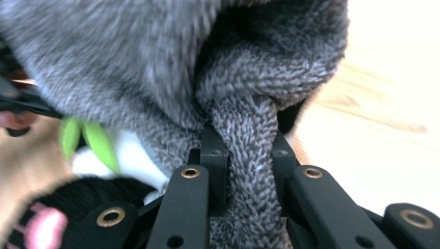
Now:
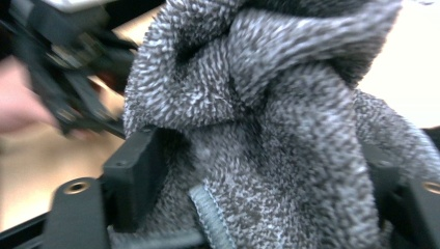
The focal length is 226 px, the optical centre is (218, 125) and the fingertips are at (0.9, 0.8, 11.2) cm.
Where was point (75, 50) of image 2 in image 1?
out of view
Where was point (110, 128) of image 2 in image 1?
[24, 105]
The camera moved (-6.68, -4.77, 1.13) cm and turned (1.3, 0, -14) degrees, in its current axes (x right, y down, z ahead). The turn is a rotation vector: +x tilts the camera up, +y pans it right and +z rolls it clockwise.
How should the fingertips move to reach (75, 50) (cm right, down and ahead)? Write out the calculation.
Same point in image 1: out of view, so can't triangulate
Estimated depth ≈ 17.9 cm
Right of the camera ≈ -11.5 cm
Down from the camera ≈ -6.0 cm
From the fingertips = (right, down, depth) - fingertips = (-11.5, -6.0, 17.9) - (0.9, 0.8, 11.2) = (-12.4, -6.8, 6.7) cm
If I closed now, would that point be between the fingertips? no
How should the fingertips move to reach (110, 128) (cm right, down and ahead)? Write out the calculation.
Same point in image 1: (24, 105)
Lens distortion: small
Corrected for the turn = (24, 105) rotated by (-1.3, 0, 14) degrees = (35, 64)
Parallax in x = 35 - 110 = -75 px
Pixels from centre = 35 - 218 = -183 px
Depth = (focal length · move right - pixels from centre · move ahead) / parallax = (226 · (-6.68) - (-183) · 1.13) / (-75) = (-1509.68 - (-206.79)) / (-75) = -1302.89 / (-75) = 17.4 cm
Right of the camera = (x - centre x) · depth / focal length = (110 - 218) · 17.4 / 226 = -8.3 cm
Down from the camera = (y - centre y) · depth / focal length = (128 - 125) · 17.4 / 226 = 0.2 cm
From the fingertips = (right, down, depth) - fingertips = (-8.3, 0.2, 17.4) - (0.9, 0.8, 11.2) = (-9.2, -0.6, 6.2) cm
If I closed now, would that point be between the fingertips? no
